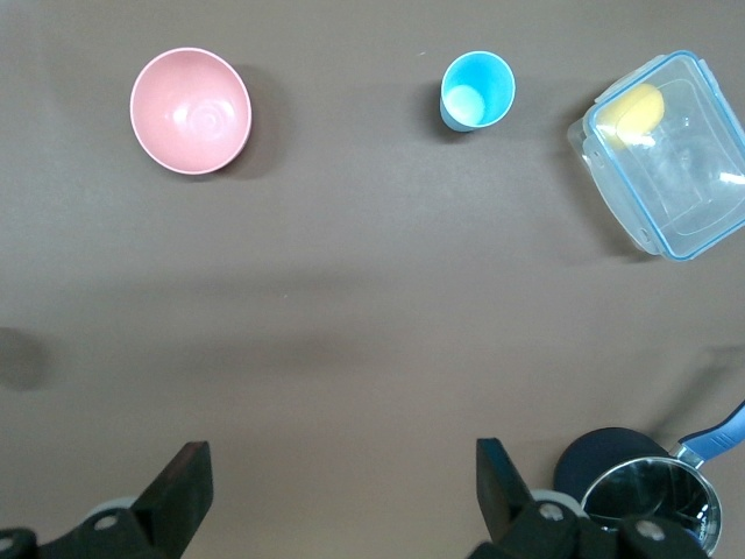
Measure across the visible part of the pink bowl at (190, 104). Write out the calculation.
Real size ≈ 13.6 cm
Edges: (190, 48), (190, 174)
Size in the image = 174 - 48 = 126 px
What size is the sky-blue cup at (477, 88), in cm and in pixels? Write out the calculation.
Real size ≈ 9.1 cm
Edges: (477, 51), (477, 128)
Size in the image = 128 - 51 = 77 px
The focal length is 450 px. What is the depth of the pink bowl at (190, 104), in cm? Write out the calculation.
Depth = focal length × real size / size in the image = 450 × 13.6 / 126 = 48.6 cm
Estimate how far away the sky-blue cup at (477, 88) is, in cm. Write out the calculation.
Depth = focal length × real size / size in the image = 450 × 9.1 / 77 = 53.2 cm
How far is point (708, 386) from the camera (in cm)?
58.8
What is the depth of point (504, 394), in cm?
59.3
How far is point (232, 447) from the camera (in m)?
0.607
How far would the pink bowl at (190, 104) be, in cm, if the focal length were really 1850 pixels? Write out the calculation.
Depth = focal length × real size / size in the image = 1850 × 13.6 / 126 = 199.7 cm
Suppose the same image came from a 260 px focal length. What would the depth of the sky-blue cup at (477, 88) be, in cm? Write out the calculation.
Depth = focal length × real size / size in the image = 260 × 9.1 / 77 = 30.7 cm
